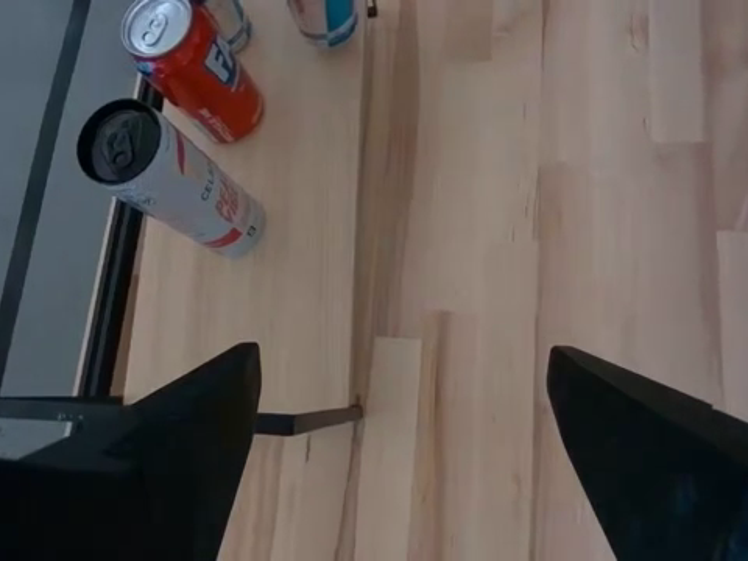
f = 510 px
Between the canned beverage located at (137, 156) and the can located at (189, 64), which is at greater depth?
The can.
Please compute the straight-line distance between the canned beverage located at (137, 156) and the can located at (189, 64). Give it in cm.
10.7cm.
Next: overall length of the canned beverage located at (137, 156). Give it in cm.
15.4cm.
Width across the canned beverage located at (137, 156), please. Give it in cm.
5.1cm.
